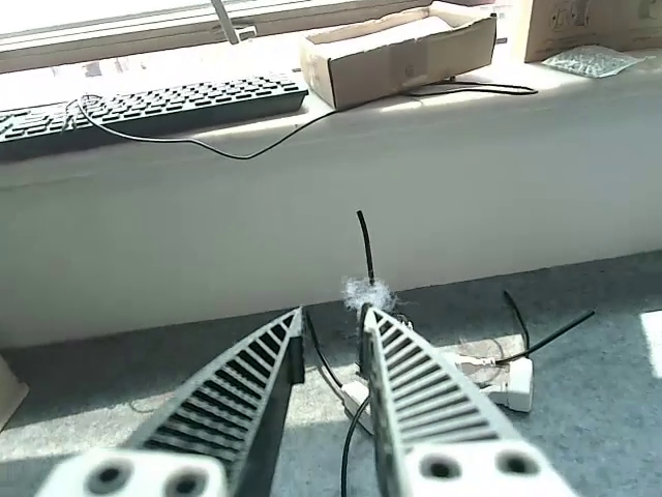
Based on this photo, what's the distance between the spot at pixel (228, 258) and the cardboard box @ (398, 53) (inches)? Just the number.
11.8
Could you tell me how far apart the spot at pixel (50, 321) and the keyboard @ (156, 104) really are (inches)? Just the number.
12.7
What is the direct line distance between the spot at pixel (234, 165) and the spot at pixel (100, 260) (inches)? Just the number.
8.1
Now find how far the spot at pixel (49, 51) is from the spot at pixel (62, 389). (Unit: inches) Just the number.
17.2
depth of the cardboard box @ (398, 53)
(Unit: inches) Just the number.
19.0
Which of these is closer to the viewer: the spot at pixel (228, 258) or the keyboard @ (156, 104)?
keyboard @ (156, 104)
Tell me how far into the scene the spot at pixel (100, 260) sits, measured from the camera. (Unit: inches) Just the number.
21.8
